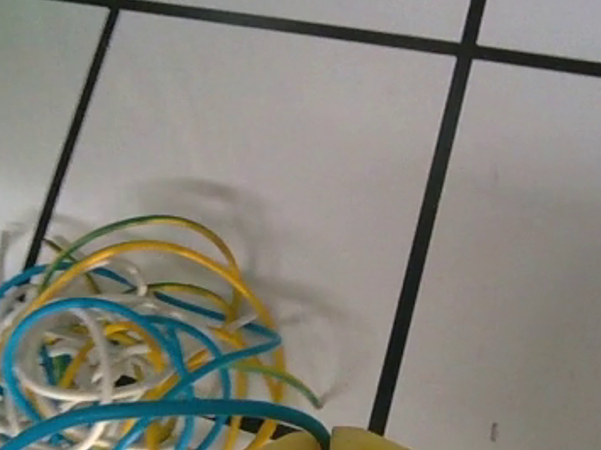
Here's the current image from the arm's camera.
Input: Tell me the distance between the camera and pixel 588,352. Use inches.
Output: 6 in, roughly.
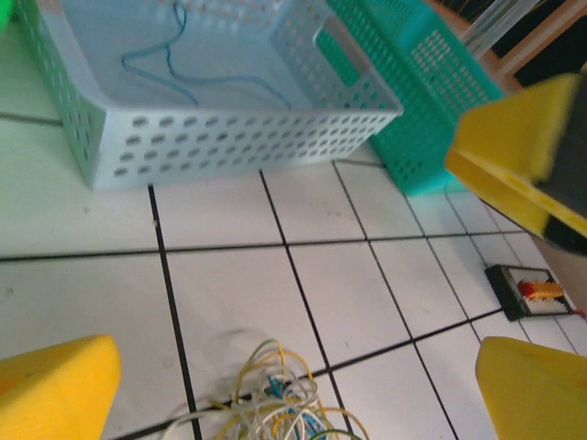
Input: Tell me the distance between the camera and pixel 535,168. Use inches.
Output: 4 in, roughly.
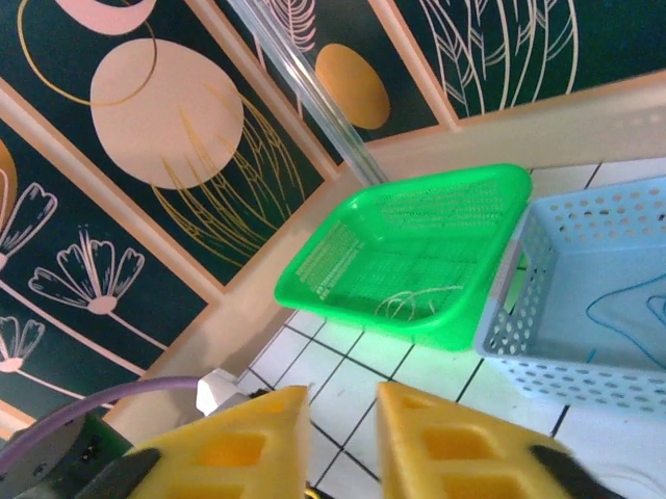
Input: Tell me the distance between the camera and pixel 646,69. Use inches.
Output: 17 in, roughly.
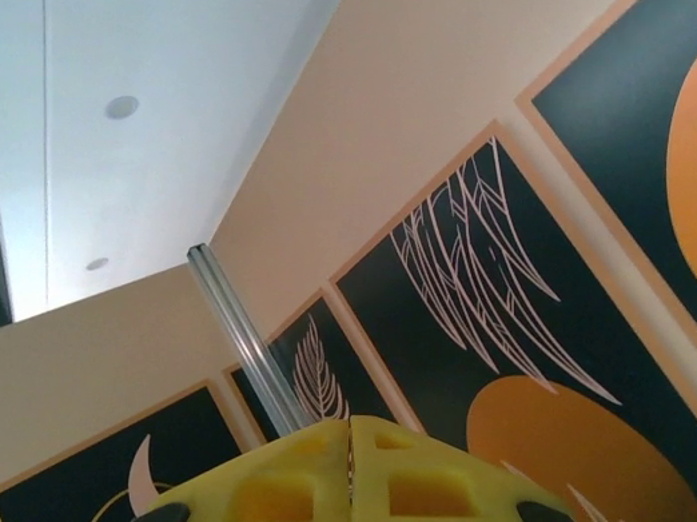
Input: Tell me the distance between the camera and pixel 62,184. Use inches.
Output: 89 in, roughly.
